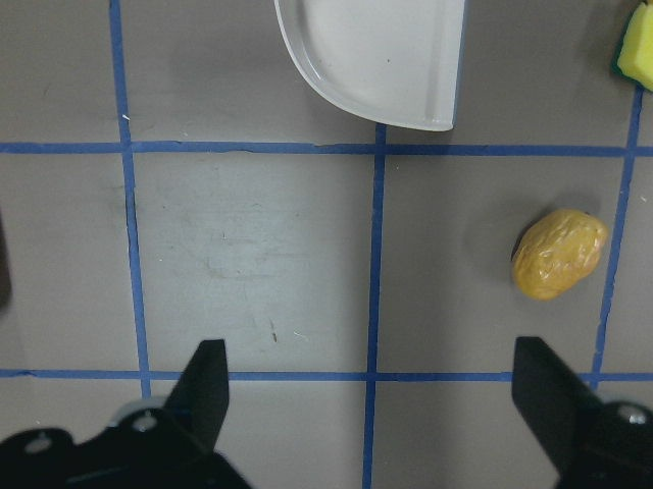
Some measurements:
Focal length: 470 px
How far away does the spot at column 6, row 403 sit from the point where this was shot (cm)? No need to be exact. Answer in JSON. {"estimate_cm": 48}
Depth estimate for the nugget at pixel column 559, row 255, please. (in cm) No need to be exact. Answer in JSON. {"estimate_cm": 43}
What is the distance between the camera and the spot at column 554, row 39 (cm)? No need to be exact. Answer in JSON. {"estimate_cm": 44}
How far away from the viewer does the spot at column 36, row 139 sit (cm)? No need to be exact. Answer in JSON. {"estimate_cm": 45}
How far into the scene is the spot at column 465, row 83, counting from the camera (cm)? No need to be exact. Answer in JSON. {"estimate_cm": 44}
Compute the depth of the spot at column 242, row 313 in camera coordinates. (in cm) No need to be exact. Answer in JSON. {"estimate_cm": 47}
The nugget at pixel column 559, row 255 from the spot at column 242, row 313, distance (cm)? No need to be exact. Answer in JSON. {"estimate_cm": 31}
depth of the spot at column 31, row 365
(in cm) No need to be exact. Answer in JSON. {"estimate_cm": 48}
